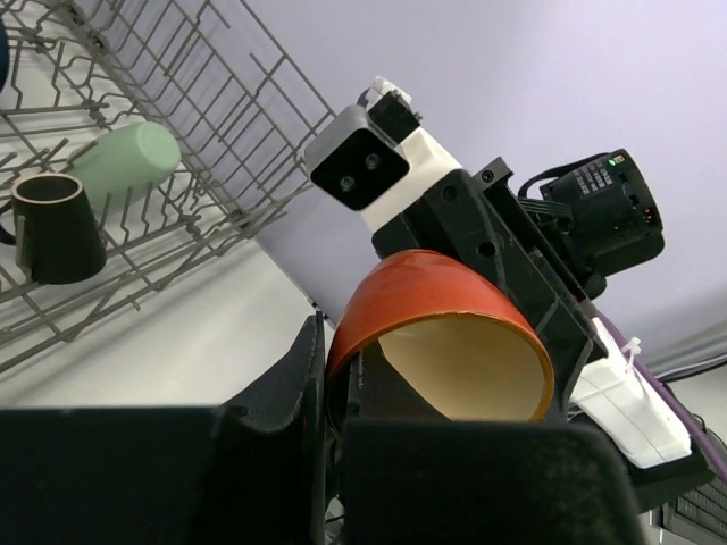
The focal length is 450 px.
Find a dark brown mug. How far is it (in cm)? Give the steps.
Position in the image: (57, 237)
Opposite edges: (31, 176), (64, 283)
Apparent span = √((64 - 31)² + (283 - 176)²) = 112 px
Real span ≈ 9.5 cm
Distance = focal length × real span / apparent span = 450 × 9.5 / 112 = 38.2 cm
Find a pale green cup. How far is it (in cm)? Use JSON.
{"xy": [134, 156], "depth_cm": 43.7}
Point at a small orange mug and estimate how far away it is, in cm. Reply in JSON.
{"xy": [448, 329], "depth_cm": 15.7}
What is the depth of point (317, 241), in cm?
73.5
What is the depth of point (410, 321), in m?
0.108
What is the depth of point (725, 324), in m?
0.616
